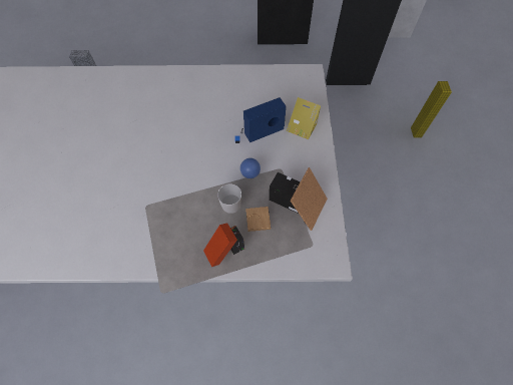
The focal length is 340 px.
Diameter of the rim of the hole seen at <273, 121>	0.043 m
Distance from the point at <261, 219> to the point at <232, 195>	0.123 m
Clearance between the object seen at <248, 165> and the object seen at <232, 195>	0.061 m
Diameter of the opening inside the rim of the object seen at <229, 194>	0.069 m
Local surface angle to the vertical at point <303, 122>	39 degrees
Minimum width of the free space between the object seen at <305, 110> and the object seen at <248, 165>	0.189 m
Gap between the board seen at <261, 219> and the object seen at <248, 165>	0.101 m
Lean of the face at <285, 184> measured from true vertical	90 degrees
